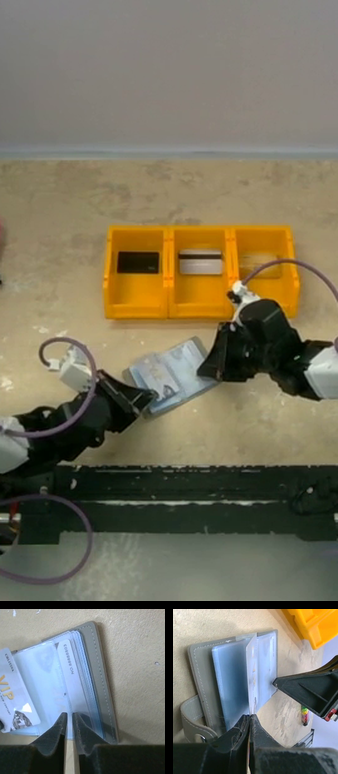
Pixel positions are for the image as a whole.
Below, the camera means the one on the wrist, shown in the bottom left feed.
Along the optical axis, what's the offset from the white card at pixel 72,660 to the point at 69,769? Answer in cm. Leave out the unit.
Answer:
-4.5
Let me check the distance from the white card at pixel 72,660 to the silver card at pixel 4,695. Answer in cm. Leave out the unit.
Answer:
8.9
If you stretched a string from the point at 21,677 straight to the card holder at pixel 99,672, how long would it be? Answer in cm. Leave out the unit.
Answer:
8.2
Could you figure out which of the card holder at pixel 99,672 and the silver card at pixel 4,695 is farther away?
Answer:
silver card
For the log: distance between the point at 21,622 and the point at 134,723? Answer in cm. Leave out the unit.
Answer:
15.0
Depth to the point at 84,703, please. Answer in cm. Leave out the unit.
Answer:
14.3
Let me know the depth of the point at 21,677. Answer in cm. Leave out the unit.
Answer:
16.6
